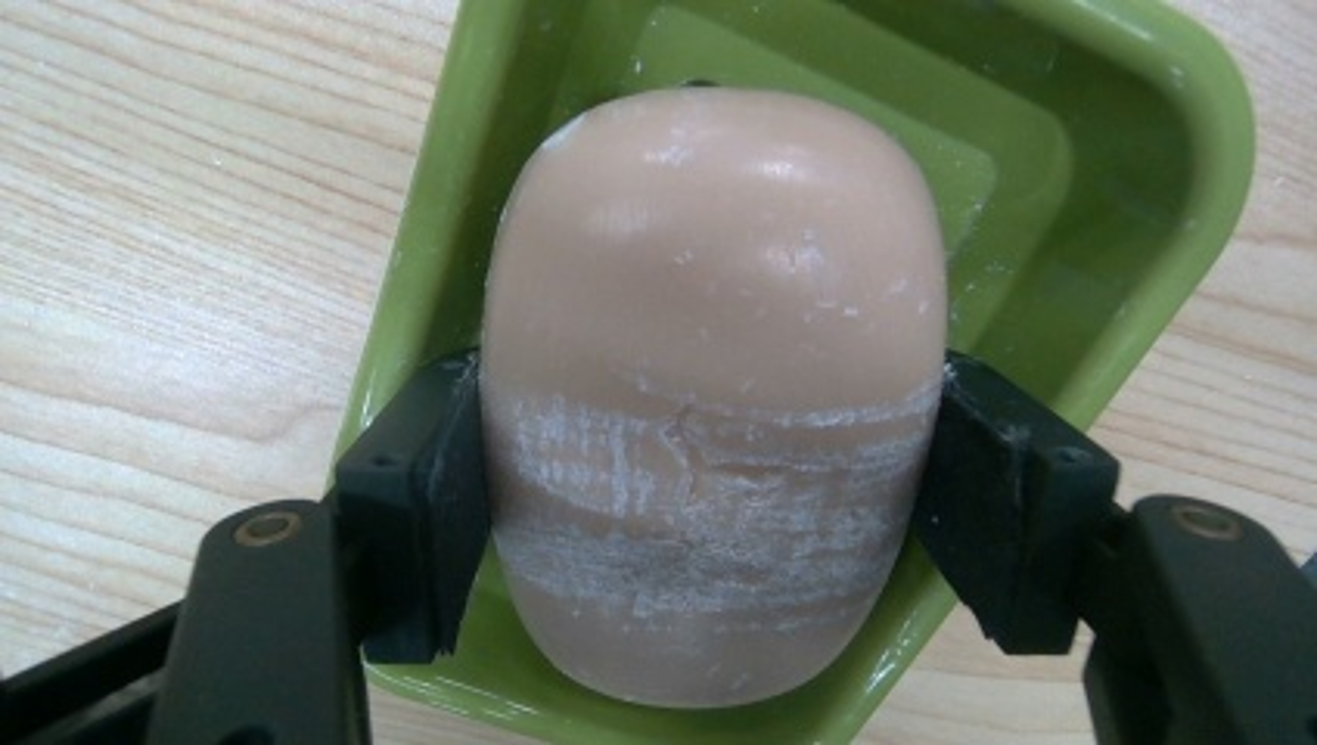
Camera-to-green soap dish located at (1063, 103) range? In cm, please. 9.2
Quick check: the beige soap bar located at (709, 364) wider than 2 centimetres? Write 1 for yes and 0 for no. 1
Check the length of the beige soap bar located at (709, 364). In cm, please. 7.4
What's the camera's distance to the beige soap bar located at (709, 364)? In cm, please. 6.8
